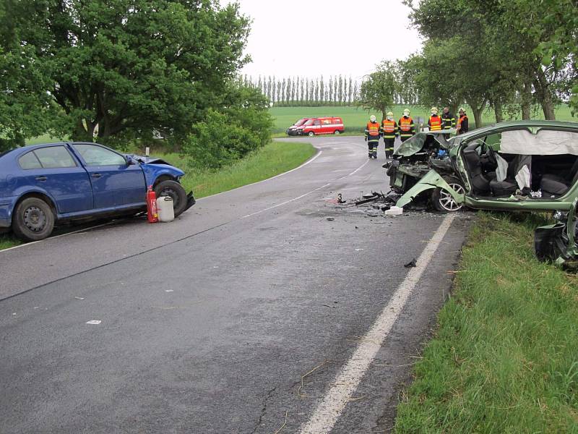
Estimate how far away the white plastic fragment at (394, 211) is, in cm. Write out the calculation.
Endpoints: (384, 211), (403, 211)
Physical size ~ 35.4 cm
Size in pixels = 403 - 384 = 19 px
Focal length ~ 550 px
Distance from the camera = focal length * physical size / size in pixels = 550 * 35.4 / 19 = 1024.7 cm
